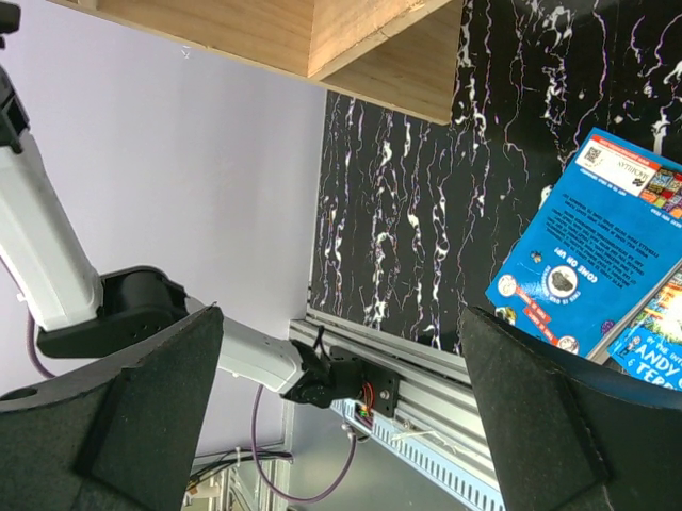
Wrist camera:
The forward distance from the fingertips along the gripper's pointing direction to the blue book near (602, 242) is 0.161 m.
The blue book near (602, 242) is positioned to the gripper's right.
